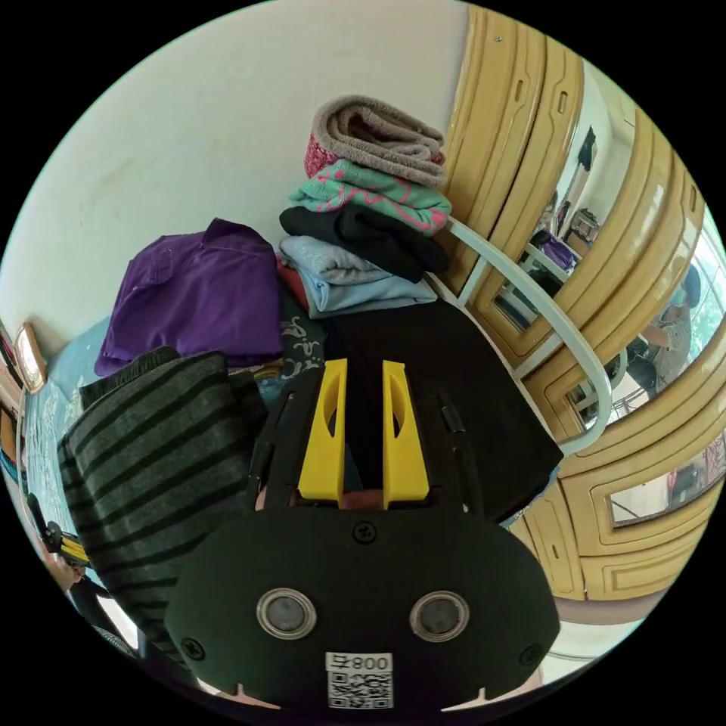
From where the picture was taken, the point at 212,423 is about ten centimetres away.
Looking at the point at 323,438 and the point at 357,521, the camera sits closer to the point at 357,521.
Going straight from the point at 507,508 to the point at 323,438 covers twenty-seven centimetres.
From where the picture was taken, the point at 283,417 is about eight centimetres away.
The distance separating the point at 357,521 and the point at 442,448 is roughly four centimetres.
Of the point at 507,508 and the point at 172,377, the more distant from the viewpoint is the point at 507,508.
